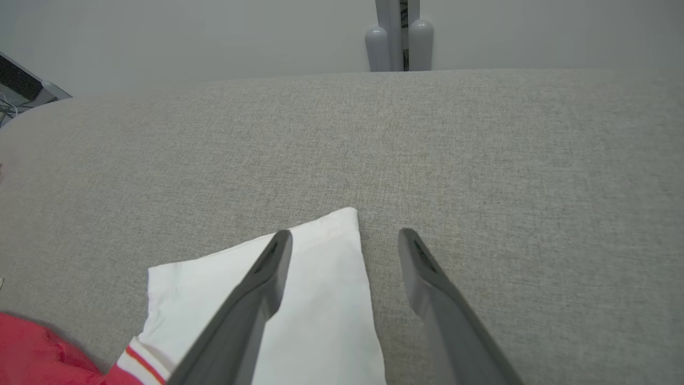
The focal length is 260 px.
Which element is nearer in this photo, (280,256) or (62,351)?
(280,256)

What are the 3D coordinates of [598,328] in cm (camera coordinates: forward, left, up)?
(10.6, -11.0, -4.9)

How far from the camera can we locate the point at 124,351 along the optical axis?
0.490 ft

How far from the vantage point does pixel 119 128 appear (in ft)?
0.872

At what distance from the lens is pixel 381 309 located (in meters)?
0.128

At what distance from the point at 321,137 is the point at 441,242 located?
0.111 m

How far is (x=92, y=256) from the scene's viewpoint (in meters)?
0.189

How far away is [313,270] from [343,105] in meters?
0.132

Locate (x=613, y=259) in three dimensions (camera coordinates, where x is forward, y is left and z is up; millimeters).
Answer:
(116, -126, -21)

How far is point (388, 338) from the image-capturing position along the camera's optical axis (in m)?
0.122

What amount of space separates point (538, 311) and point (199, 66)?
0.717 meters

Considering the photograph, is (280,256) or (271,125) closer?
(280,256)

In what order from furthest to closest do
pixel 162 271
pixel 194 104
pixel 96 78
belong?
pixel 96 78 > pixel 194 104 > pixel 162 271

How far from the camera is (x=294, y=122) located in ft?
0.678

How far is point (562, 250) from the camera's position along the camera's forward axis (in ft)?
0.402

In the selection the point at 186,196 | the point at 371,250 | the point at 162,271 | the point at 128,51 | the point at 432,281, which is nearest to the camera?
the point at 432,281

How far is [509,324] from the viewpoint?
11.4cm

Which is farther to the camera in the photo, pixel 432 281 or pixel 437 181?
pixel 437 181

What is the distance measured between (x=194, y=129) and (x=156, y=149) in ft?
0.122

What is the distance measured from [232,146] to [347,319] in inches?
6.27

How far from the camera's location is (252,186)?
7.17 inches

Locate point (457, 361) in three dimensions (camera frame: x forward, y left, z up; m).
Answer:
(0.060, -0.027, -0.035)

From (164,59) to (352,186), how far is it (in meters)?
0.666
